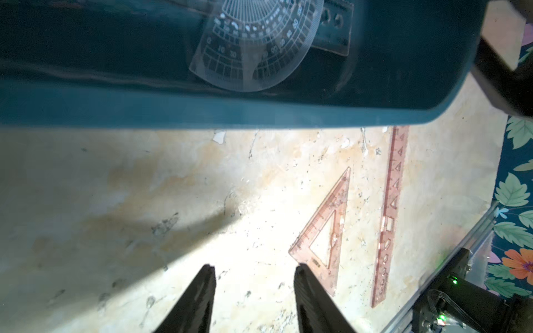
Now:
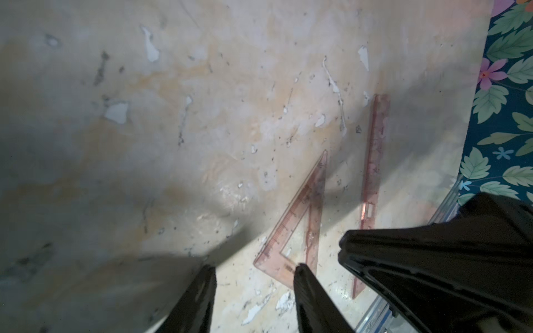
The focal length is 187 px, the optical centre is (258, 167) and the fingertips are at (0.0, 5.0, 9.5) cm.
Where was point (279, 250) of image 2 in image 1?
[308, 245]
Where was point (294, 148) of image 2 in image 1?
[324, 164]
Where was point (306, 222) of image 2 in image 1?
[331, 225]
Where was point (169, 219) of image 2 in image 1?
[238, 207]
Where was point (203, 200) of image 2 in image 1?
[259, 197]
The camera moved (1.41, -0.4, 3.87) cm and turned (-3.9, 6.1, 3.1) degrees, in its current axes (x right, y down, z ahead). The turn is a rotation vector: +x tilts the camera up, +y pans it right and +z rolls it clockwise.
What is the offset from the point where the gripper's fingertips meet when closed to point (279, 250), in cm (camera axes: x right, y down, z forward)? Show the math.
In image 1: (308, 245)
Lens distortion: small
Without the rotation = (308, 245) rotated by (3.9, -6.1, -3.1) degrees = (290, 227)
Shift in y = 227 - 250 = -23 px
Pixels from centre = 227 - 167 = 60 px
Depth = (focal length * move down - pixels from centre * move ahead) / shift = (187 * (-0.4) - 60 * 3.87) / (-23) = (-74.8 - 232.2) / (-23) = -307 / (-23) = 13.3 cm
Right of the camera: about 1.5 cm
Down from the camera: about 5.6 cm
Offset = (right, down, depth) - fingertips = (1.5, 5.6, 13.3) - (0.0, 5.0, 9.5) = (1.5, 0.6, 3.8) cm
Between the fingers? no
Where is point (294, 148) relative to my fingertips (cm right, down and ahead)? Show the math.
In image 1: (324, 164)
Lens distortion: small
Without the rotation = (324, 164) rotated by (3.9, -6.1, -3.1) degrees = (302, 149)
Shift in x = 302 - 294 = 8 px, too small to triangulate
Estimated depth: about 11.6 cm
Right of the camera = (x - centre x) * depth / focal length = (294 - 258) * 11.6 / 187 = 2.2 cm
Down from the camera = (y - centre y) * depth / focal length = (148 - 167) * 11.6 / 187 = -1.2 cm
Offset = (right, down, depth) - fingertips = (2.2, -1.2, 11.6) - (0.0, 5.0, 9.5) = (2.2, -6.2, 2.1) cm
Between the fingers? no
